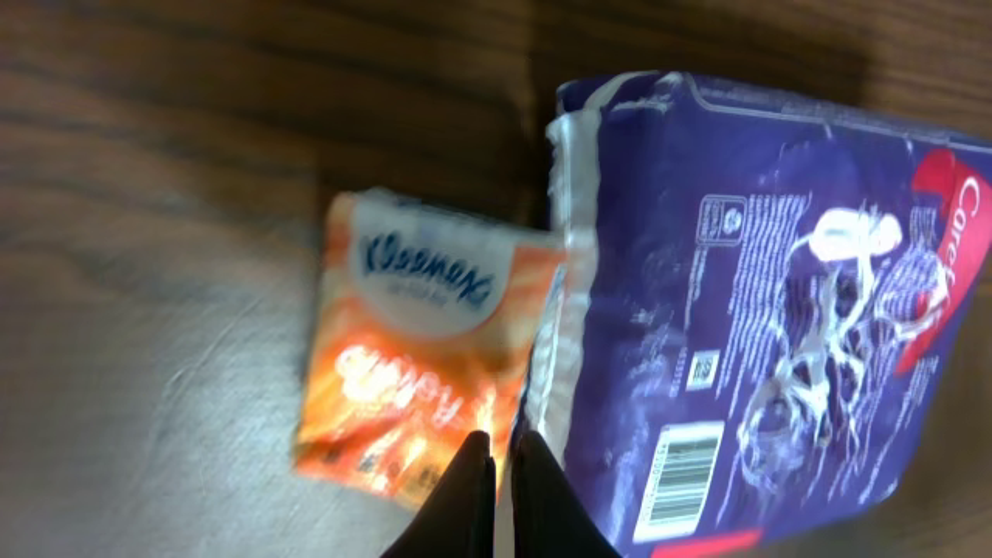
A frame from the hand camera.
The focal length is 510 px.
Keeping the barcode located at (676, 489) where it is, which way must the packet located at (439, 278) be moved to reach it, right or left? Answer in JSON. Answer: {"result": "right"}
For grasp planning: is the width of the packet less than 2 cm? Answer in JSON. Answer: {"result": false}
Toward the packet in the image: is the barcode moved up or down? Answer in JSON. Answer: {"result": "up"}
